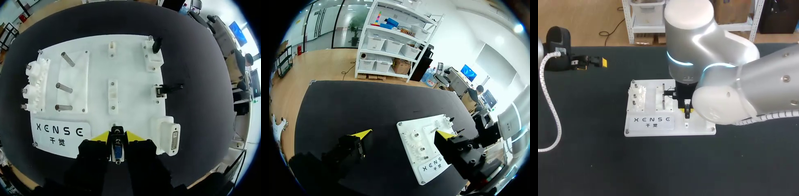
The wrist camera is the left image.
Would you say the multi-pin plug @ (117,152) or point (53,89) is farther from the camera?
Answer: Point (53,89), it's more distant.
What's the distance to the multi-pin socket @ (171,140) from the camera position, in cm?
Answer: Around 10.6cm.
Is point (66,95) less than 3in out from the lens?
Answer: no
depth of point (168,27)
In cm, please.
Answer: 21.0cm, roughly.
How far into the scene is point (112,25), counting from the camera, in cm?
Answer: It's 18.3cm away.
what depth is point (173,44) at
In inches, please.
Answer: Approximately 7.9in.
